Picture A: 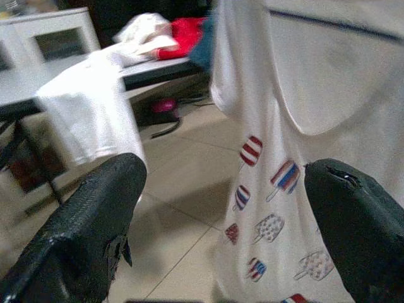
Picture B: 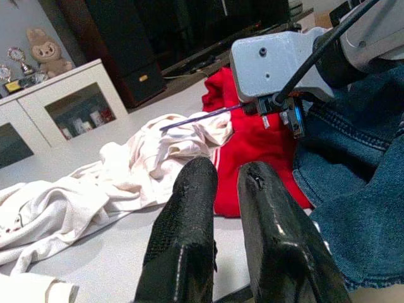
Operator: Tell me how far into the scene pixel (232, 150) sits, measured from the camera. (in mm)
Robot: 341 mm
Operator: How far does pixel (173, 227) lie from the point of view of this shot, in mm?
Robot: 62 mm
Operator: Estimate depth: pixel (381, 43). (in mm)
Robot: 163 mm
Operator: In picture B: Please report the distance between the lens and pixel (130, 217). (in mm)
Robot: 303 mm
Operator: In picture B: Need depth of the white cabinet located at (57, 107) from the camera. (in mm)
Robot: 1078 mm
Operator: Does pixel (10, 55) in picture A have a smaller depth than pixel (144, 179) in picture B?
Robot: no
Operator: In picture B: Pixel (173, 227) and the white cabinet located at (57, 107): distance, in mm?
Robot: 1201 mm
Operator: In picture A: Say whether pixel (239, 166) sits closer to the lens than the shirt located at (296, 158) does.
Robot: no
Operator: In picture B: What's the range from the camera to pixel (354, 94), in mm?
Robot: 225 mm
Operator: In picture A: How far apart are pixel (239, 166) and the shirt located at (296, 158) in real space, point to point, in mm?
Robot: 123 mm
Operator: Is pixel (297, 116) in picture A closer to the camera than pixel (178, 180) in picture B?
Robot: no
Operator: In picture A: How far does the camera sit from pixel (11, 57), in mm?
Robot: 1135 mm
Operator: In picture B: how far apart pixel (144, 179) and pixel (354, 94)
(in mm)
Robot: 238 mm
